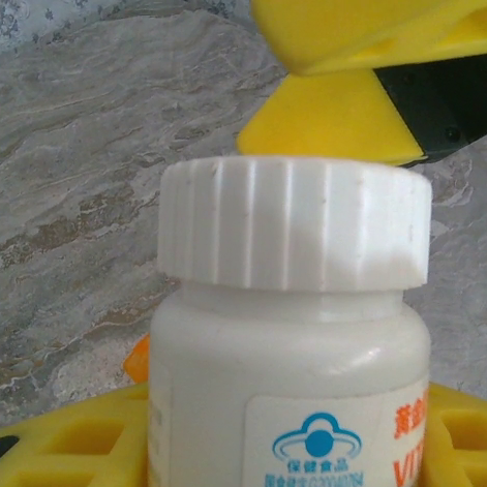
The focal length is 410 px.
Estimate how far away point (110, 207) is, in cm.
35.8
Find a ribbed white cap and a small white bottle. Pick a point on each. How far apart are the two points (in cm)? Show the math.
Ribbed white cap: at (250, 222), depth ≈ 5.3 cm
Small white bottle: at (290, 373), depth ≈ 5.3 cm
Difference in the image plane ≈ 2.0 cm
Depth difference = 5.3 - 5.3 = 0.0 cm
Straight-line distance = √(difference in the image plane² + depth difference²) = √(2.0² + 0.0²) = 2.0 cm
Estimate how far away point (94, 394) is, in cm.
26.4
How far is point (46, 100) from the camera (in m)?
0.42
